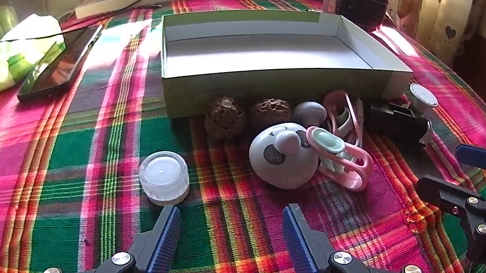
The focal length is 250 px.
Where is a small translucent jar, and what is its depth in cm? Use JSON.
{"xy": [163, 177], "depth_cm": 12.8}
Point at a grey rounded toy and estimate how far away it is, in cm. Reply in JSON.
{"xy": [281, 161], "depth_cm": 13.9}
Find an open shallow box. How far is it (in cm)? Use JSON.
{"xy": [271, 74], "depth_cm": 16.9}
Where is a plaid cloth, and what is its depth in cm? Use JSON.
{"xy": [70, 163], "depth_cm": 15.1}
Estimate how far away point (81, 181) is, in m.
0.142
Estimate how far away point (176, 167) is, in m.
0.133
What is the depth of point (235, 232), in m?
0.127
